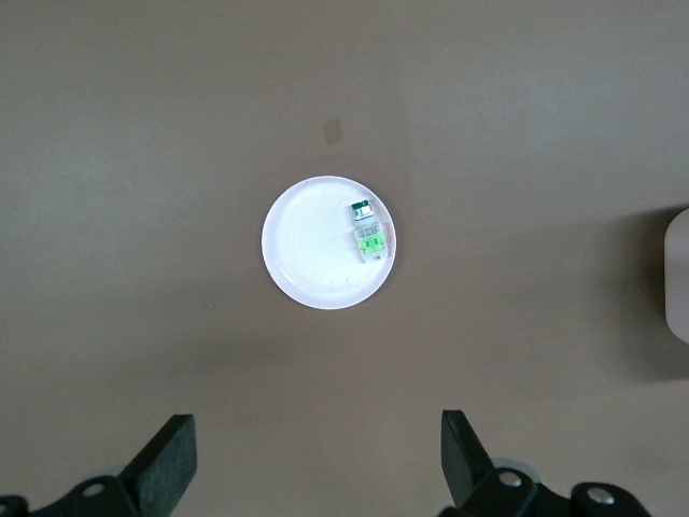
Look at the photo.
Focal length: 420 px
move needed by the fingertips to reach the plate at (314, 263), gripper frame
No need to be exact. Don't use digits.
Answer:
left by four centimetres, up by two centimetres, forward by forty-three centimetres
